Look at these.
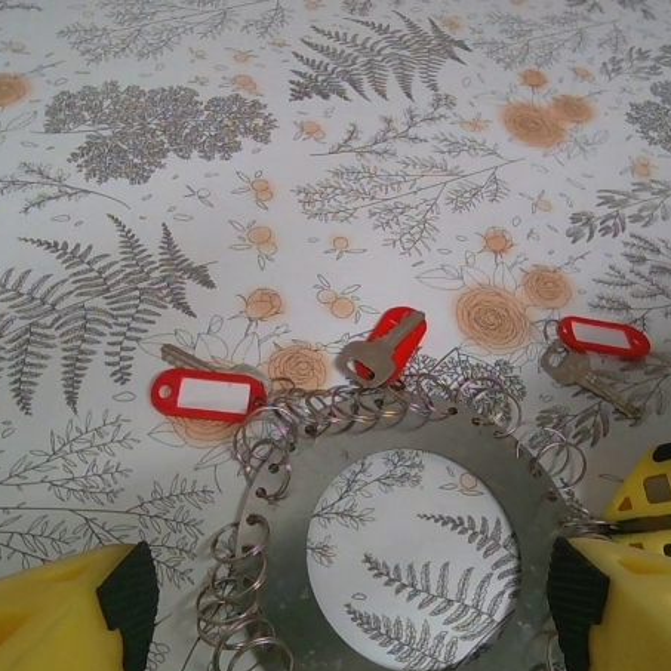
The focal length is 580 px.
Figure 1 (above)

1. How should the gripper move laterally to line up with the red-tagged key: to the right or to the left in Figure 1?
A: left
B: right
A
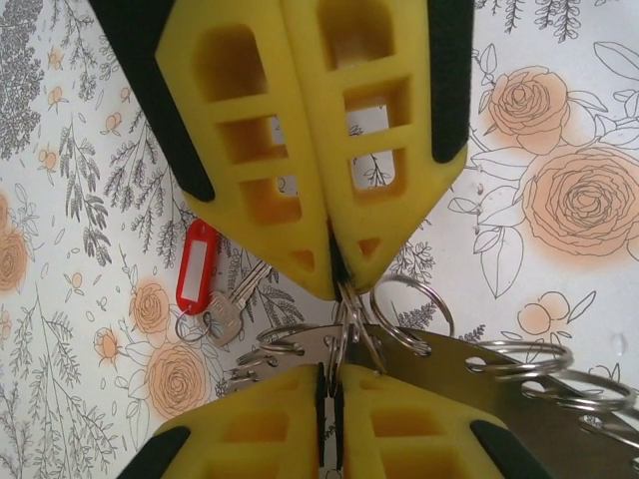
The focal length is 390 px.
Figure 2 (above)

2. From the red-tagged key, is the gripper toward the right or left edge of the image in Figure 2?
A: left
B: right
B
